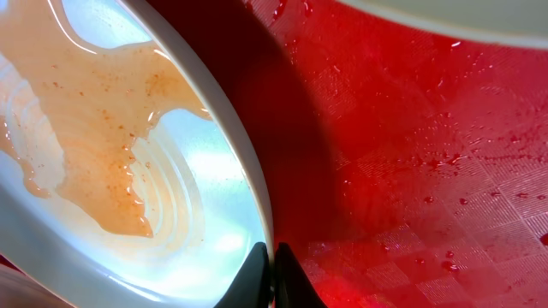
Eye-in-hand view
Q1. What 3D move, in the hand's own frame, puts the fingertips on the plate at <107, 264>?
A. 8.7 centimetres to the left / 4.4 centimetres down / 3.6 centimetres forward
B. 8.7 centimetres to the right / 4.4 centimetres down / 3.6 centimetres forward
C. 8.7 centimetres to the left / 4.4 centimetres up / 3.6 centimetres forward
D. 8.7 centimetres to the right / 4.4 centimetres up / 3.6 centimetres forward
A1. A. 8.7 centimetres to the left / 4.4 centimetres down / 3.6 centimetres forward

